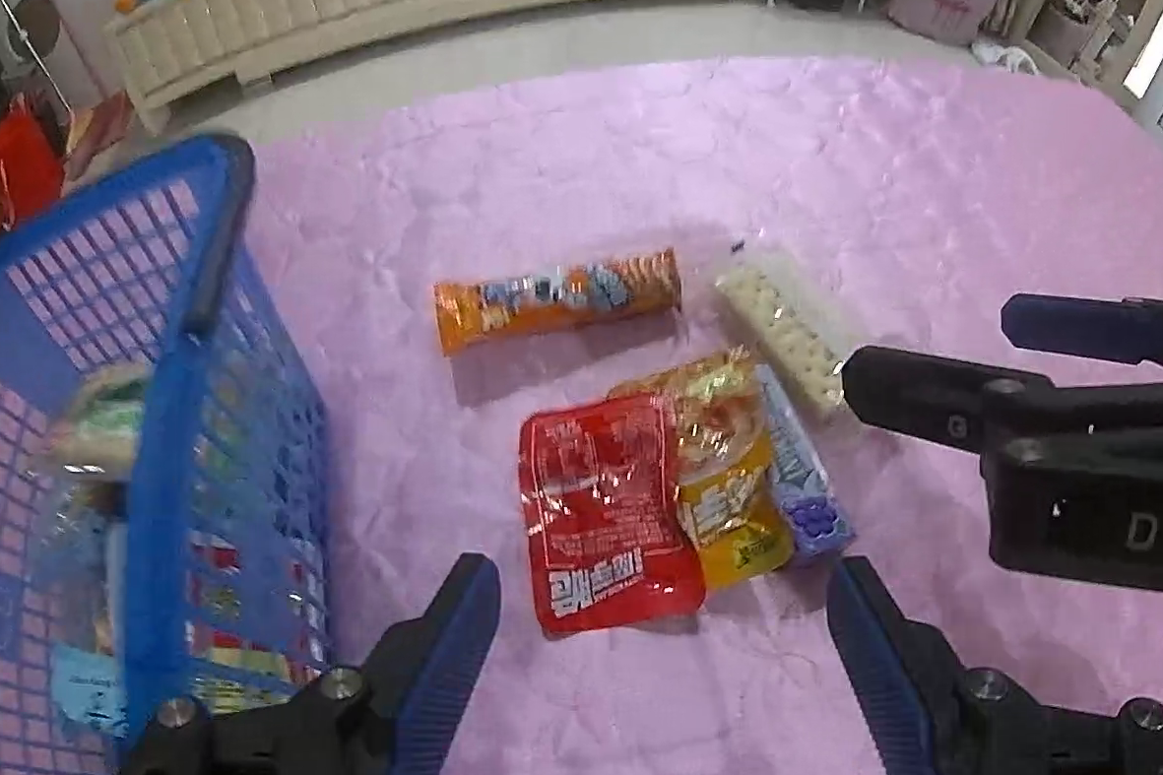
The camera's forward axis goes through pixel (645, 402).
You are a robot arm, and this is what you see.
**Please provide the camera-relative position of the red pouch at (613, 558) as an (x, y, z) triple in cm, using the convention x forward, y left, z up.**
20.7, 1.6, -5.5

